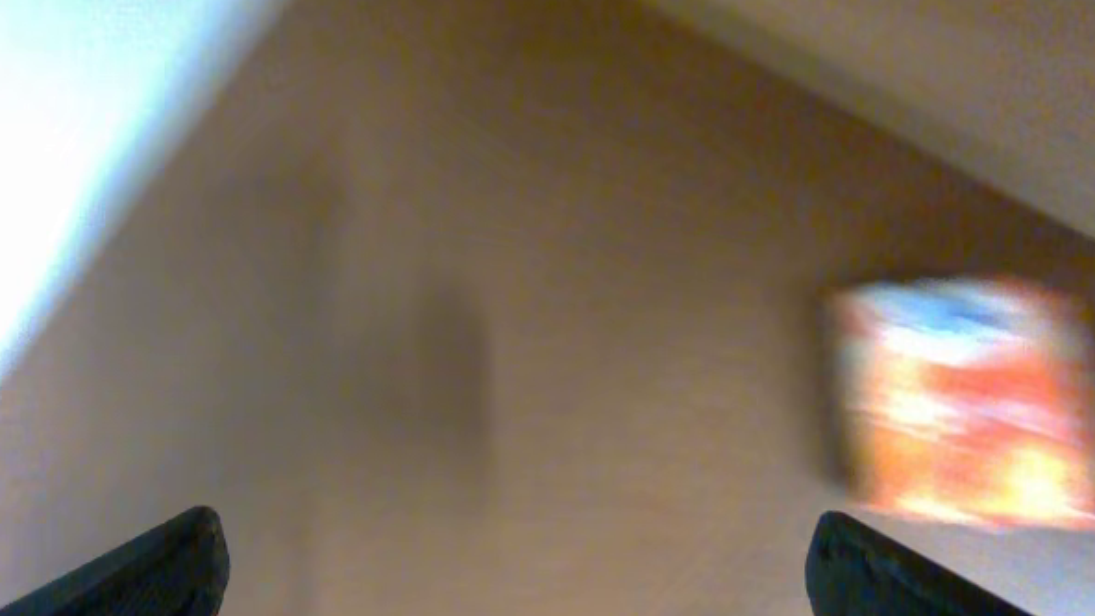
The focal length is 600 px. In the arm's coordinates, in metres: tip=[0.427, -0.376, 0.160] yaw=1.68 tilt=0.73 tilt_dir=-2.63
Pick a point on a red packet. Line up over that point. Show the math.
Red packet: at (966, 363)
Where the gripper would land: (646, 494)
Gap right in the picture ≈ 0.115 m
Gap up in the picture ≈ 0.047 m
Picture right, in the arm's axes = (cos(yaw), sin(yaw)) = (cos(1.68), sin(1.68)) = (-0.109, 0.994)
Picture up, in the arm's axes = (-sin(yaw), cos(yaw)) = (-0.994, -0.109)
Move = gap right × picture right + gap up × picture up = 0.115 × (-0.109, 0.994) + 0.047 × (-0.994, -0.109) = (-0.059, 0.109) m
Target = tip + move = (0.427, -0.376) + (-0.059, 0.109) = (0.368, -0.267) m
Length of the move = √((-0.059)² + 0.109²) = 0.124 m
Lined up to begin with (within 0.02 m)? 0.124 ≥ 0.02, so no
